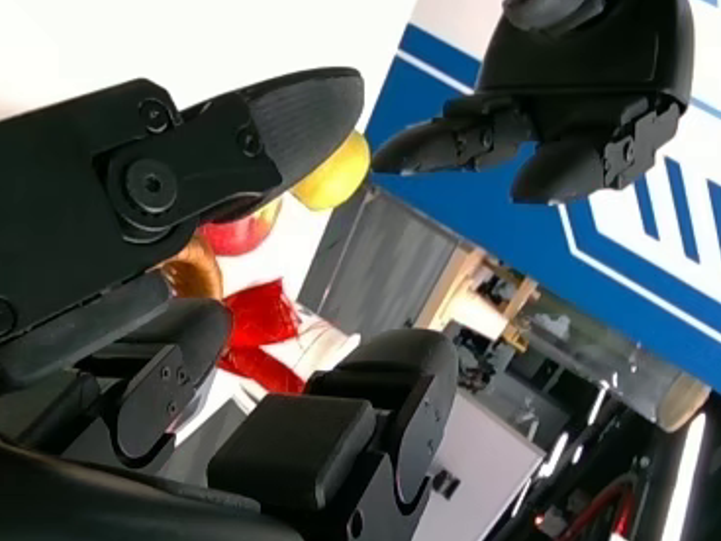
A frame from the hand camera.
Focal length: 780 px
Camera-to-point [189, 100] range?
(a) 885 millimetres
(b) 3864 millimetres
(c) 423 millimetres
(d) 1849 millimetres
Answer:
c
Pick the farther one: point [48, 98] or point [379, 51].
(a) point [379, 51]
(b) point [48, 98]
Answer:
a
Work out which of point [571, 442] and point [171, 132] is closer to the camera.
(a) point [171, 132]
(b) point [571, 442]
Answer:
a
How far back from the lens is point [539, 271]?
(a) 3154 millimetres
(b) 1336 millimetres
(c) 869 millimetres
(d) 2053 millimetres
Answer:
b
